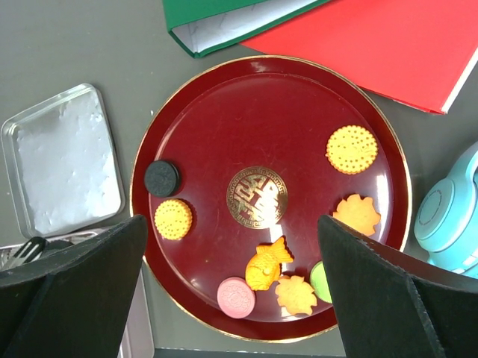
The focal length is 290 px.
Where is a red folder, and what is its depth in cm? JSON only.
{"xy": [408, 51], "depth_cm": 26.5}
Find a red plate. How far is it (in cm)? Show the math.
Pixel: (263, 113)
Edge pixels: (174, 300), (359, 90)
Apparent size = sqrt((359 - 174)**2 + (300 - 90)**2) = 280 px
Real size ~ 29.9 cm
Distance = focal length * real size / apparent size = 290 * 29.9 / 280 = 31.0 cm
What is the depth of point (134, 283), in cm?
12.9
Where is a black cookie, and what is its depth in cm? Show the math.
Pixel: (161, 177)
Edge pixels: (162, 160), (162, 197)
Apparent size = 197 - 160 = 37 px
Real size ~ 4.4 cm
Distance = focal length * real size / apparent size = 290 * 4.4 / 37 = 34.5 cm
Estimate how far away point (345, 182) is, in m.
0.300
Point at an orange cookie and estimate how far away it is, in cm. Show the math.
Pixel: (355, 212)
Edge pixels: (341, 200), (378, 222)
Apparent size = sqrt((378 - 341)**2 + (222 - 200)**2) = 43 px
Real size ~ 3.9 cm
Distance = focal length * real size / apparent size = 290 * 3.9 / 43 = 26.3 cm
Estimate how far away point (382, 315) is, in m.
0.085
